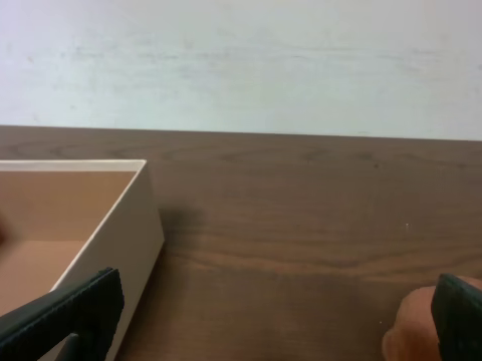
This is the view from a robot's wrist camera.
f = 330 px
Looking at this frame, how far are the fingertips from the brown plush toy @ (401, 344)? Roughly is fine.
Approx. 17 centimeters
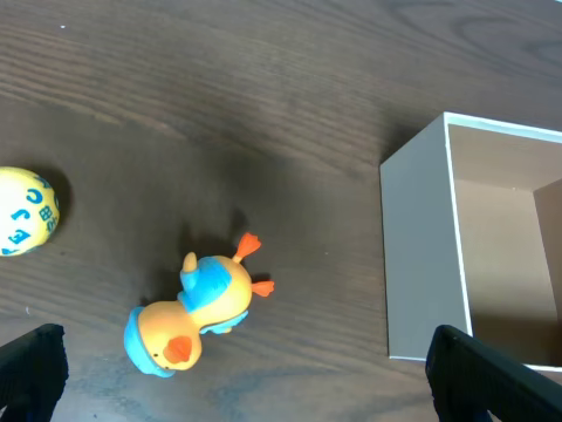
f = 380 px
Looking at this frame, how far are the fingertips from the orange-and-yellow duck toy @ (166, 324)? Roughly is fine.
Approx. 18 centimeters
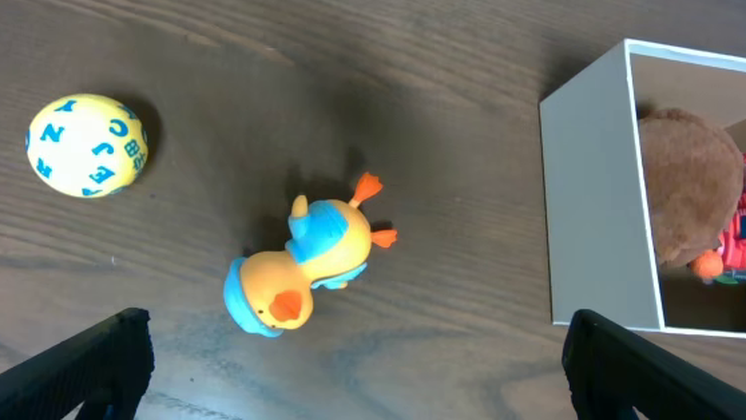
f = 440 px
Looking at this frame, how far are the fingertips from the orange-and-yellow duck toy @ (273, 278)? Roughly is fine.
Approx. 17 centimeters
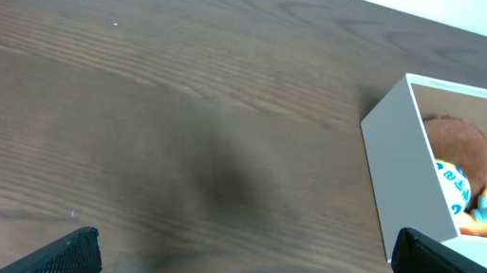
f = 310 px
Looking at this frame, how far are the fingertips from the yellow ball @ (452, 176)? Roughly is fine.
Approx. 30 centimeters
